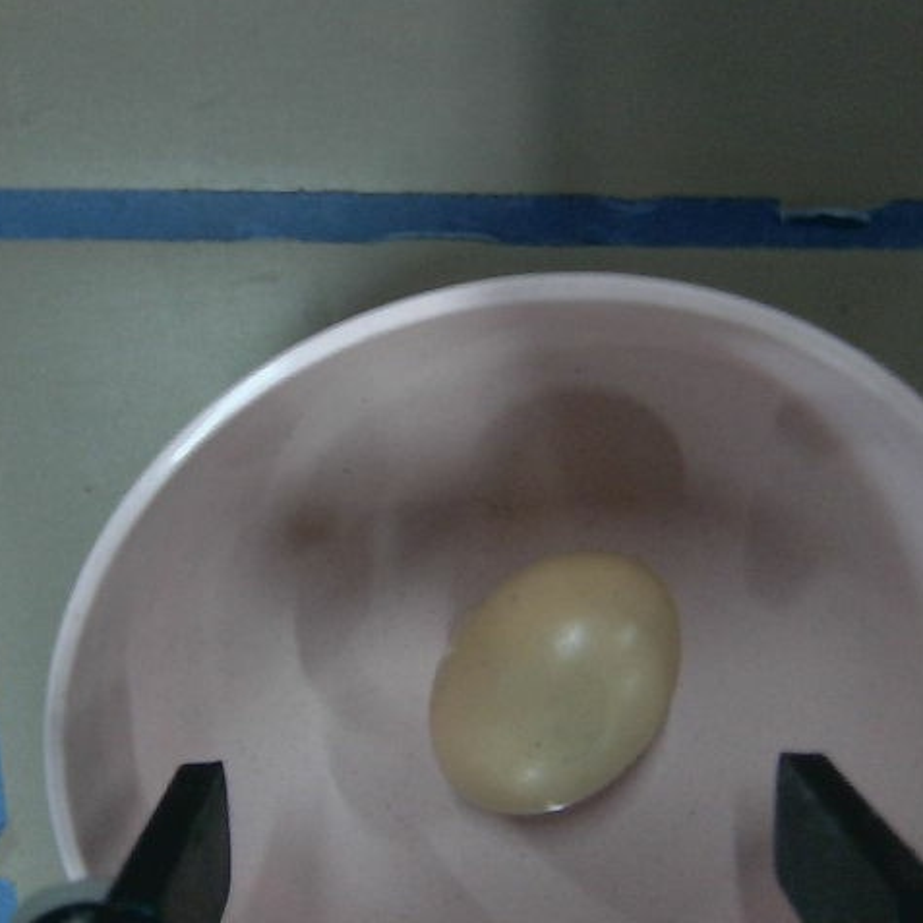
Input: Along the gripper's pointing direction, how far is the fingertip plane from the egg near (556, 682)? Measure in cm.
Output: about 0.7 centimetres
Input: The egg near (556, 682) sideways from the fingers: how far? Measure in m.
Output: 0.012 metres to the right
